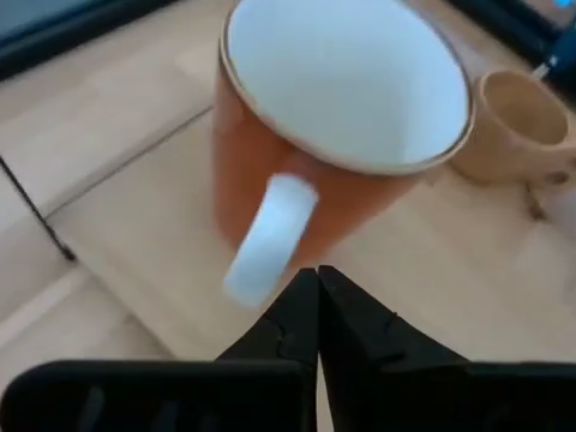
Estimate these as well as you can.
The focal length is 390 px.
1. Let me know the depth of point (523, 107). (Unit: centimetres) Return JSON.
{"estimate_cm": 35.4}
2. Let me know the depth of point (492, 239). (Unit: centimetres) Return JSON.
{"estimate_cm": 32.9}
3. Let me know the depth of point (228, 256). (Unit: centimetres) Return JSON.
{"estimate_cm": 21.7}
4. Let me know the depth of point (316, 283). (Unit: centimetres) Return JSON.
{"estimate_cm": 9.3}
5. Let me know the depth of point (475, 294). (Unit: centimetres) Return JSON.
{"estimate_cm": 25.4}
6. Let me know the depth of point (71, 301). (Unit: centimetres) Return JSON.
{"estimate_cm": 22.3}
